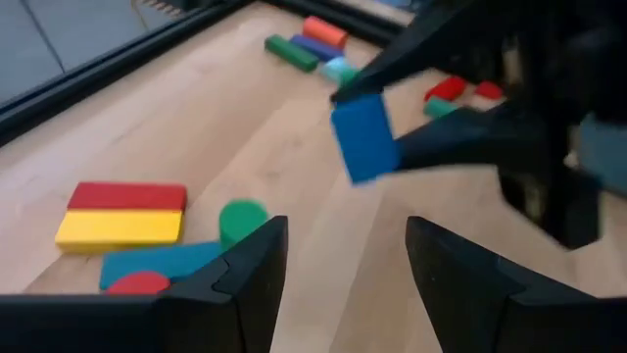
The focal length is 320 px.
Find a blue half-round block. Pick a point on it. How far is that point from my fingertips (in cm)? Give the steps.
Where the fingertips would meet: pixel (345, 235), depth ≈ 11.0 cm
Blue half-round block: pixel (323, 50), depth ≈ 42.4 cm
Forward = object depth − fingertip depth = 42.4 − 11.0 = 31.4 cm
Right of the fingertips ≈ 0.0 cm
Down from the fingertips ≈ -19.2 cm
Distance = √(forward² + right² + down²) = √(31.4² + 0.0² + (-19.2)²) = 36.8 cm
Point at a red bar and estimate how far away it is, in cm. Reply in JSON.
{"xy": [96, 195], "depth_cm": 22.7}
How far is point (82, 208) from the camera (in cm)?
21.9
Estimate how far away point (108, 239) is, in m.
0.21
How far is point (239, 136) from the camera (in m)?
0.31
